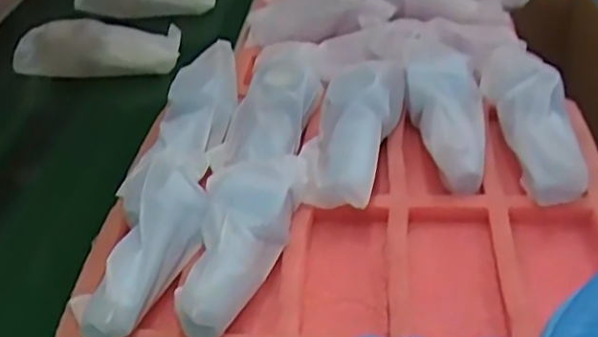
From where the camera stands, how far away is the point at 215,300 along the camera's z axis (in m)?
0.450

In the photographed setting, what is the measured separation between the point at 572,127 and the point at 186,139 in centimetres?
35.3

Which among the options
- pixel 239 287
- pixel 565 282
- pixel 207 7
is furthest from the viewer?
pixel 207 7

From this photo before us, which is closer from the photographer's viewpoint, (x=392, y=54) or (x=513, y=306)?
(x=513, y=306)

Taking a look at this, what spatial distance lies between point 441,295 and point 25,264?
2.065 ft

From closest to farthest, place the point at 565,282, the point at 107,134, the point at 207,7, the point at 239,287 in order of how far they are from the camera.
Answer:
the point at 239,287 < the point at 565,282 < the point at 107,134 < the point at 207,7

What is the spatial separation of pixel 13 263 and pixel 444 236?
2.029 feet

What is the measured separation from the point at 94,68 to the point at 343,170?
1.552 ft

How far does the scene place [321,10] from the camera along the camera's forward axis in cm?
92.0

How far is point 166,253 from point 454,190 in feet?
0.823

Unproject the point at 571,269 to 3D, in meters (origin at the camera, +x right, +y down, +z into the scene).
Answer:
(0.220, 0.081, 0.536)

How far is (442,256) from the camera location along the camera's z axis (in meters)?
0.537

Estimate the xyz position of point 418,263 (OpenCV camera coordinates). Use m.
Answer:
(0.097, 0.077, 0.538)

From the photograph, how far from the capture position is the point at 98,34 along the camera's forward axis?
0.891 metres

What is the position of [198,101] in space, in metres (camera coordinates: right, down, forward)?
(-0.101, -0.067, 0.662)

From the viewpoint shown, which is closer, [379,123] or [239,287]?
[239,287]

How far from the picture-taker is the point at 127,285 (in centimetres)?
48.3

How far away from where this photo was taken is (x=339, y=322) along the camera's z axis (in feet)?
1.634

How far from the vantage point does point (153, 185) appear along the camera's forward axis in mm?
534

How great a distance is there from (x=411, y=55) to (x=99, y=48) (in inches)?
17.09

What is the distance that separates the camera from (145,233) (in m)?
0.523

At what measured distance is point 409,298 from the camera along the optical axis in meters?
0.510

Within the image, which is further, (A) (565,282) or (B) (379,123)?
(B) (379,123)
